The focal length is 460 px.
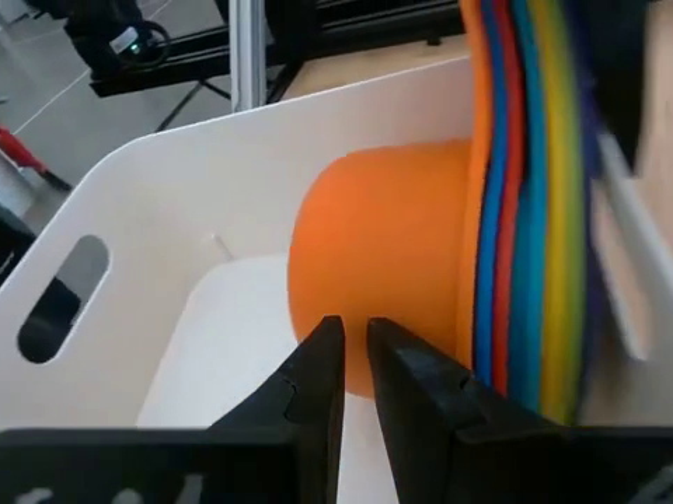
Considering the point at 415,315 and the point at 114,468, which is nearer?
the point at 114,468

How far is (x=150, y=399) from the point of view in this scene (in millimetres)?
194

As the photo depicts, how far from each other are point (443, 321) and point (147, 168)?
0.164 m

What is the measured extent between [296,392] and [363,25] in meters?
0.347

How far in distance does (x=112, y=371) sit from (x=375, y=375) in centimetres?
13.5

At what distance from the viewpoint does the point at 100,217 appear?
0.190 m

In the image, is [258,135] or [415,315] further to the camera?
[258,135]

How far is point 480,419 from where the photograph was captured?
2.43 inches

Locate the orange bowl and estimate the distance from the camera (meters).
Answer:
(396, 266), 0.108 meters

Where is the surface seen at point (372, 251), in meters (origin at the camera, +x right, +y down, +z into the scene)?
(0.008, 0.000, 0.111)

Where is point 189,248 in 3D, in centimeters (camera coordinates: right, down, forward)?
(-7.6, -0.2, 23.3)

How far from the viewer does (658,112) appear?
21.4 centimetres

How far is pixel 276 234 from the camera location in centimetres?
22.3

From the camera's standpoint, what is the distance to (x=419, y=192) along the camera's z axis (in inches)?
4.46

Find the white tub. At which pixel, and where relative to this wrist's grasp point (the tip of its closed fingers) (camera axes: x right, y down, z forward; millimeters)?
[157, 238], offset (-94, -26, 110)

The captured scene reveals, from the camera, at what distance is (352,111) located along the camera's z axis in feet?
0.553

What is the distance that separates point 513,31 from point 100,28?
0.500 meters

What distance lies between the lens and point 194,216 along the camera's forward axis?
0.228 meters
